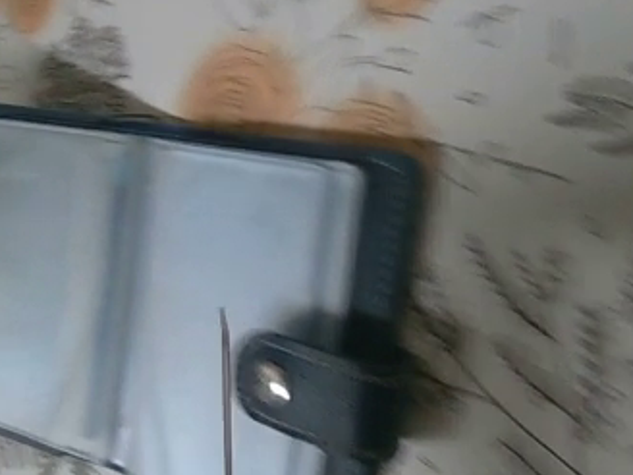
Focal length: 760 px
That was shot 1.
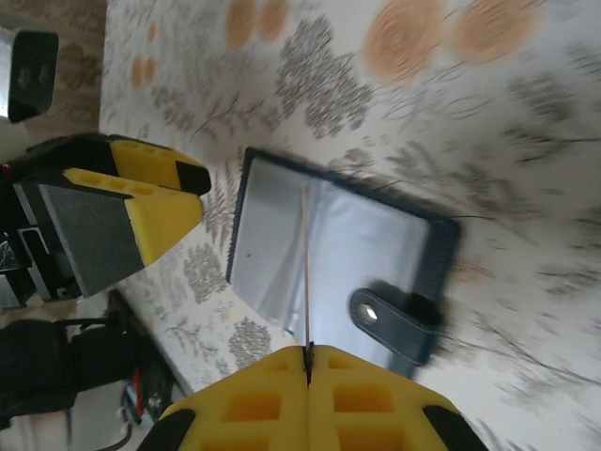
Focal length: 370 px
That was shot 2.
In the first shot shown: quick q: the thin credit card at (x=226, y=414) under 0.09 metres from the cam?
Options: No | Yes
No
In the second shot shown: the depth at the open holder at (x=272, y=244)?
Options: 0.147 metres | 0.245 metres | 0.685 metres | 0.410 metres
0.245 metres
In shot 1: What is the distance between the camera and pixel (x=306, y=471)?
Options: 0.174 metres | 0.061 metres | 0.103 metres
0.174 metres
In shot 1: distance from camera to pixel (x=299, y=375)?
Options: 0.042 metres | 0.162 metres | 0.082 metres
0.162 metres
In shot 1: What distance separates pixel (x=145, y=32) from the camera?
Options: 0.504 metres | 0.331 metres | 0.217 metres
0.217 metres
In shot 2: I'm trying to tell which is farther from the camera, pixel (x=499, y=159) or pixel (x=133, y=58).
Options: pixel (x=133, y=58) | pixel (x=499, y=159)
pixel (x=133, y=58)
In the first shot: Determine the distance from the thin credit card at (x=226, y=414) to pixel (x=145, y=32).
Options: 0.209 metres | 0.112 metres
0.112 metres
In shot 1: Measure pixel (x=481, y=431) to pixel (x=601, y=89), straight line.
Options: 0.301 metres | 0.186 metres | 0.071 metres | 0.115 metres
0.071 metres
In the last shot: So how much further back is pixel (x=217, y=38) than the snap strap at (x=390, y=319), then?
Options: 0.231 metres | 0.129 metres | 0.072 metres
0.129 metres
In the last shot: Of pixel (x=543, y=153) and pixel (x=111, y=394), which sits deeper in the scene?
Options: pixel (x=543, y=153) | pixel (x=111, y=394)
pixel (x=111, y=394)
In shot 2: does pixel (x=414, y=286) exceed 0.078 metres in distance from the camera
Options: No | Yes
Yes
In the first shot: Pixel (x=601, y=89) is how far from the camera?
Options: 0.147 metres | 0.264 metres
0.147 metres
